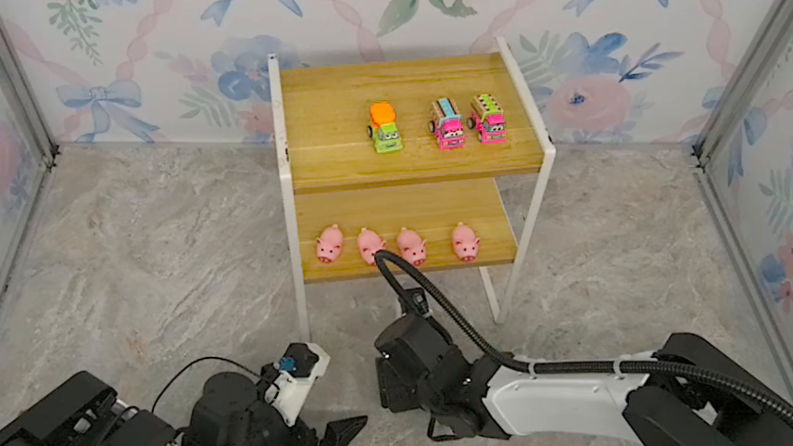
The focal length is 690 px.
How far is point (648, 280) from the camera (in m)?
1.05
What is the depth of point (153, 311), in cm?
102.5
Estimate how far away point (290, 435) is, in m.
0.80
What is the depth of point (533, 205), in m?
0.80
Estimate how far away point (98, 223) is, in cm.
112.4
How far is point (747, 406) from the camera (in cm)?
50.8
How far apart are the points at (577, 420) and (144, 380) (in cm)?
59.5
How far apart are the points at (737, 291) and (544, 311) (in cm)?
30.7
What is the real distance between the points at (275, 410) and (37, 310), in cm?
44.1
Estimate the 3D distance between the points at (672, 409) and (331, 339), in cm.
55.9
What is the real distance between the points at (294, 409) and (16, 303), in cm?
50.4
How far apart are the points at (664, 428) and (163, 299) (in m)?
0.74
